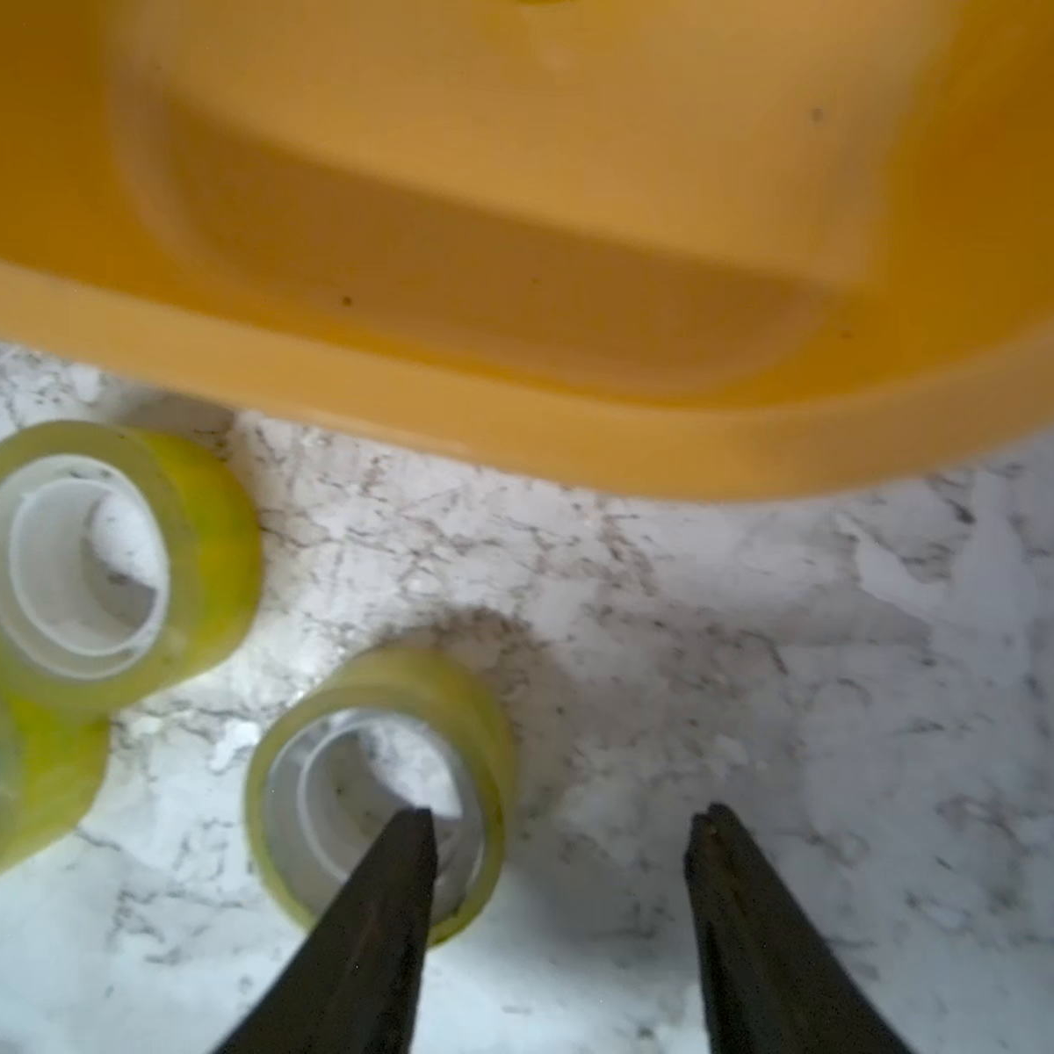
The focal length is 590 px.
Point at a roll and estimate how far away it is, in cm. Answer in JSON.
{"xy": [106, 536], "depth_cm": 11.8}
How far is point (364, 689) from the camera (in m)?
0.097
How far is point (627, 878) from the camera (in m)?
0.108
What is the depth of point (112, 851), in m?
0.119
